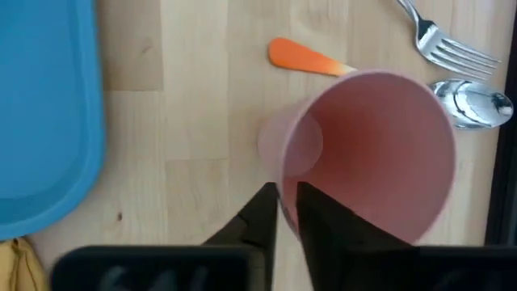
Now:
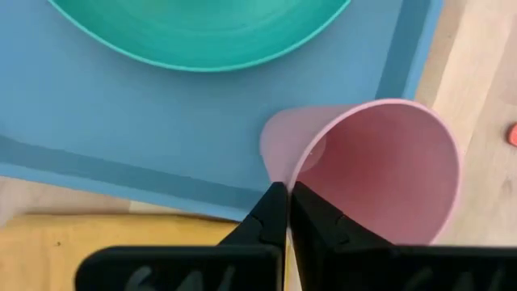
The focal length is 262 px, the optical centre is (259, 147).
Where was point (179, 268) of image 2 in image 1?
on the gripper
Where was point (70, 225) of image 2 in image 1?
out of view
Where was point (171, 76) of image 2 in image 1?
out of view
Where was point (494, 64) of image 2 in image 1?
out of view
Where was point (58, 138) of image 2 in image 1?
out of view
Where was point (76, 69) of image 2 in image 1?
out of view
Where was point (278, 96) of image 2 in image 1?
out of view
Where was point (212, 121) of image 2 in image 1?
out of view
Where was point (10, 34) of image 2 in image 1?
out of view
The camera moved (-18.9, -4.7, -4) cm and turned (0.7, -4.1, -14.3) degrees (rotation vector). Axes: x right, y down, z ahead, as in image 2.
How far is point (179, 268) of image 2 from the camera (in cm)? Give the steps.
In image 1: it moves with the camera, so can't triangulate
Depth ≈ 3.5 cm
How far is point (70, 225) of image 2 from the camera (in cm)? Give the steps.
In image 1: out of view, so can't triangulate
Depth ≈ 20.2 cm
